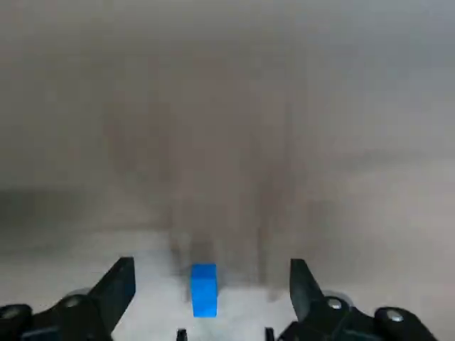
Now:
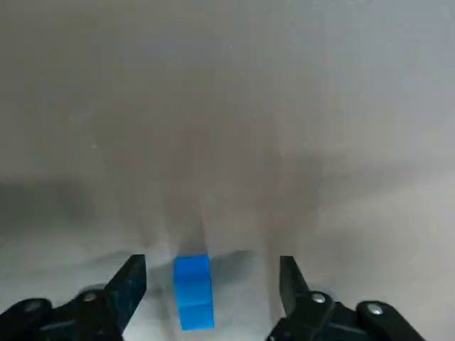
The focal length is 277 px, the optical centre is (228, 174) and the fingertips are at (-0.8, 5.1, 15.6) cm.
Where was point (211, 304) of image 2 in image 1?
[217, 299]
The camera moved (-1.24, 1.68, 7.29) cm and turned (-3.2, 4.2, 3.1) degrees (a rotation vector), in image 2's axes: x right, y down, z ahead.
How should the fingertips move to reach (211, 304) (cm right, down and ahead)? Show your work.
Same point in image 1: (217, 299)
Lens distortion: small
Without the rotation = (217, 299) rotated by (3.2, -4.2, -3.1) degrees = (203, 282)
Disparity in y = 282 - 304 = -22 px
Pixels from centre = 282 - 174 = 108 px
Depth = (focal length * move down - pixels from centre * move ahead) / disparity = (277 * 1.68 - 108 * 7.29) / (-22) = (465.36 - 787.32) / (-22) = -321.96 / (-22) = 14.6 cm
Right of the camera = (x - centre x) * depth / focal length = (211 - 228) * 14.6 / 277 = -0.9 cm
Down from the camera = (y - centre y) * depth / focal length = (304 - 174) * 14.6 / 277 = 6.9 cm
From the fingertips = (right, down, depth) - fingertips = (-0.9, 6.9, 14.6) - (-0.8, 5.1, 15.6) = (-0.1, 1.8, -1.0) cm
Between the fingers? maybe
